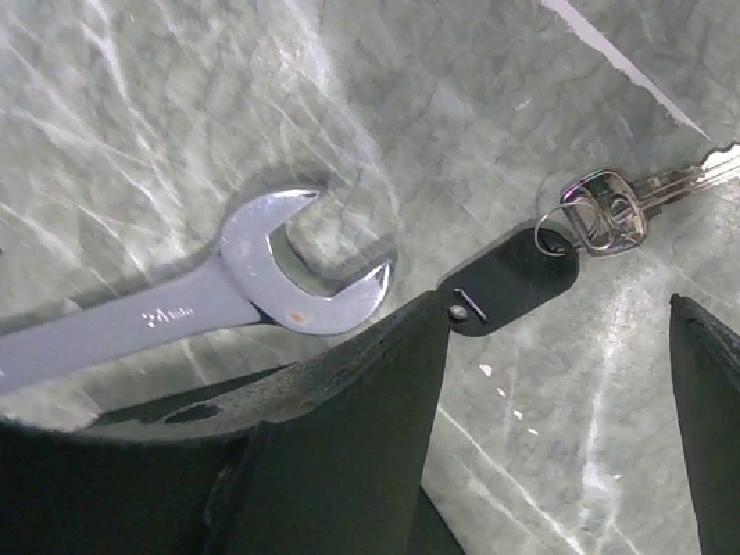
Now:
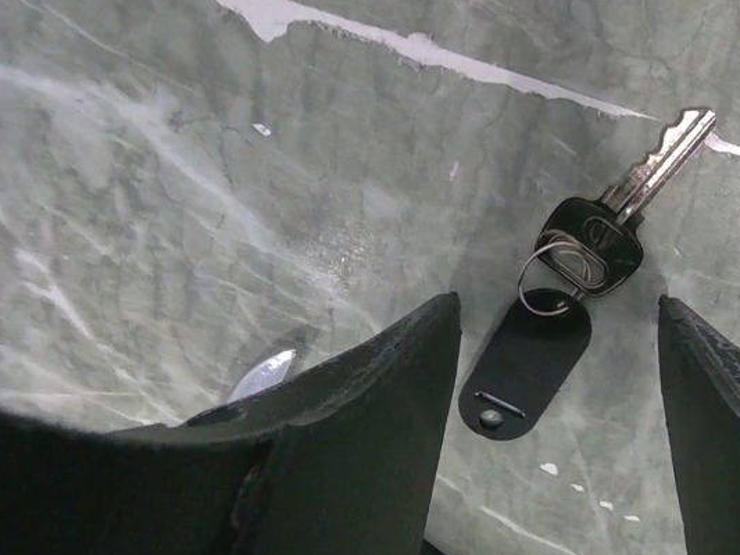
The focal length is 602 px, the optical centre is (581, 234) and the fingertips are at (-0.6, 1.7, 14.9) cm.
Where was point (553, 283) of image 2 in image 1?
[563, 231]
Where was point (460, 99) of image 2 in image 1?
[559, 48]
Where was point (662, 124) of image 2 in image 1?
[713, 145]
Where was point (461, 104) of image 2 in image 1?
[558, 53]
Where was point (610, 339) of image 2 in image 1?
[585, 291]
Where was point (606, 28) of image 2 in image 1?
[708, 48]
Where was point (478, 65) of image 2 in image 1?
[588, 28]
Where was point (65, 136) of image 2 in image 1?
out of view
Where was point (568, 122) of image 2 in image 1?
[638, 109]
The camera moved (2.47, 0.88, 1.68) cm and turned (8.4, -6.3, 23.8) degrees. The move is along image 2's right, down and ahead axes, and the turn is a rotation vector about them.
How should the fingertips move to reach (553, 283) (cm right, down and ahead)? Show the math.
Same point in image 1: (563, 231)
Lens distortion: small
Without the rotation = (563, 231) rotated by (-8.4, 6.3, -23.8) degrees = (646, 311)
Parallax in x = 646 - 553 = 93 px
Pixels from centre = 646 - 581 = 65 px
Depth = (focal length × move right - pixels from centre × move ahead) / parallax = (602 × 2.47 - 65 × 1.68) / 93 = (1486.94 - 109.2) / 93 = 1377.74 / 93 = 14.8 cm
Right of the camera = (x - centre x) × depth / focal length = (553 - 581) × 14.8 / 602 = -0.7 cm
Down from the camera = (y - centre y) × depth / focal length = (283 - 234) × 14.8 / 602 = 1.2 cm
Offset = (right, down, depth) - fingertips = (-0.7, 1.2, 14.8) - (-0.6, 1.7, 14.9) = (-0.1, -0.5, -0.1) cm
Is that point where the fingertips would close? yes
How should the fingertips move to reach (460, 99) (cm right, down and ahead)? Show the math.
Same point in image 1: (559, 48)
Lens distortion: small
Without the rotation = (559, 48) rotated by (-8.4, 6.3, -23.8) degrees = (570, 150)
Parallax in x = 570 - 460 = 110 px
Pixels from centre = 570 - 581 = -11 px
Depth = (focal length × move right - pixels from centre × move ahead) / parallax = (602 × 2.47 - (-11) × 1.68) / 110 = (1486.94 - (-18.48)) / 110 = 1505.42 / 110 = 13.7 cm
Right of the camera = (x - centre x) × depth / focal length = (460 - 581) × 13.7 / 602 = -2.8 cm
Down from the camera = (y - centre y) × depth / focal length = (99 - 234) × 13.7 / 602 = -3.1 cm
Offset = (right, down, depth) - fingertips = (-2.8, -3.1, 13.7) - (-0.6, 1.7, 14.9) = (-2.2, -4.8, -1.2) cm
Is that point where the fingertips would close? no
